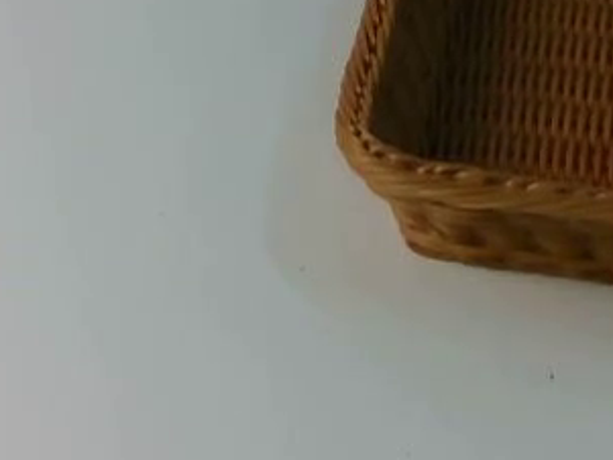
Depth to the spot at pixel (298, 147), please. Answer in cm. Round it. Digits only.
56

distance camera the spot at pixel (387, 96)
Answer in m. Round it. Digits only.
0.51

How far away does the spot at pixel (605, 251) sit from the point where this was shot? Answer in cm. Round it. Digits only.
48

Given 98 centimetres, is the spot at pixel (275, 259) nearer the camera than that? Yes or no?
Yes.

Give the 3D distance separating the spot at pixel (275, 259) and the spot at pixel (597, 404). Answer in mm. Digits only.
141

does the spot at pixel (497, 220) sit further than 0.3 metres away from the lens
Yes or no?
Yes.

